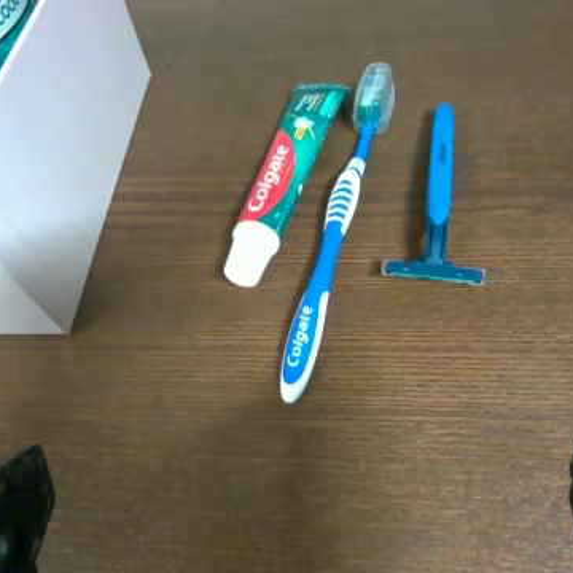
Operator: From the camera's perspective, does the hand sit right or left of the toothbrush at (374,93)?
Robot: left
Operator: Tell me: right or left, which direction moves the gripper away from the toothpaste at (319,97)?
Robot: left
Operator: Considering only vertical motion in the image, which direction moves the gripper away from the toothpaste at (319,97)?
Robot: down
